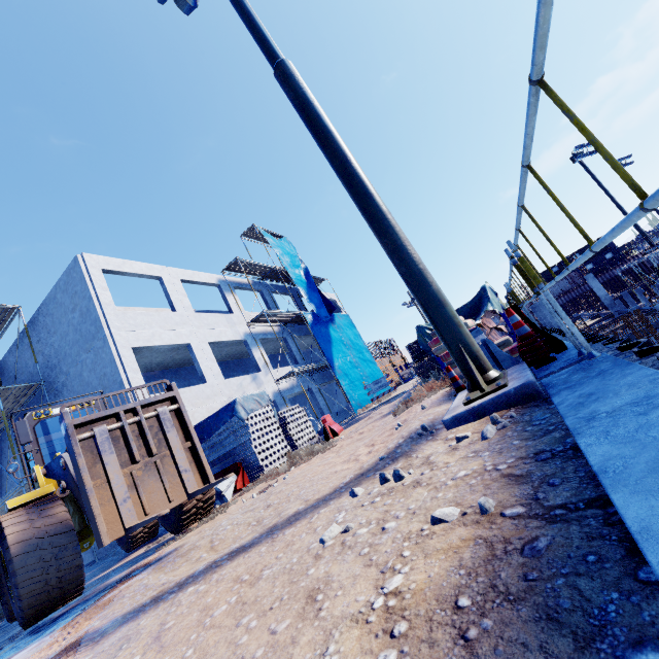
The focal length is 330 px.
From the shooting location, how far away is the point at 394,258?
169 inches

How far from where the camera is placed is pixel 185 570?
4.12 m

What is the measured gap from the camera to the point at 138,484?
550cm

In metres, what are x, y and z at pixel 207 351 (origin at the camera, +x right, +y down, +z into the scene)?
(-6.22, 1.13, 16.80)

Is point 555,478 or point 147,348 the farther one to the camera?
point 147,348

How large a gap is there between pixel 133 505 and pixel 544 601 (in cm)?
623

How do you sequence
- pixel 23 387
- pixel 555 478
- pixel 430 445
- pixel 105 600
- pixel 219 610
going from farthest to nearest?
pixel 23 387, pixel 105 600, pixel 430 445, pixel 219 610, pixel 555 478

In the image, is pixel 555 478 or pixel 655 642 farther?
pixel 555 478

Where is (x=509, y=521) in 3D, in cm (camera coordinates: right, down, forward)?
(76, 81, 139)

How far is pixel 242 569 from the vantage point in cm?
268

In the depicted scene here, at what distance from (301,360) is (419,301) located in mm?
19405

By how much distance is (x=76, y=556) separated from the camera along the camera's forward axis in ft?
18.7

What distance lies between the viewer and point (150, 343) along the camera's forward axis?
14477mm

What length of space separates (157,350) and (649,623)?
59.3ft

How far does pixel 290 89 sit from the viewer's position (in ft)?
16.3

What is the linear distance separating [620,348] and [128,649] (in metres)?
4.77

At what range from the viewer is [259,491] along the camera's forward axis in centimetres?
831

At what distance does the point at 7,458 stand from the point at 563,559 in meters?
25.6

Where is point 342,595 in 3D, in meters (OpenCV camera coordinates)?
(0.06, 1.23, 1.52)

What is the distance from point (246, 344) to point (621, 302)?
2089 inches

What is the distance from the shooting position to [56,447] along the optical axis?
15367 mm

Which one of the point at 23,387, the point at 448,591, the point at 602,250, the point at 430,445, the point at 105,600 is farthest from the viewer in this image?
the point at 602,250
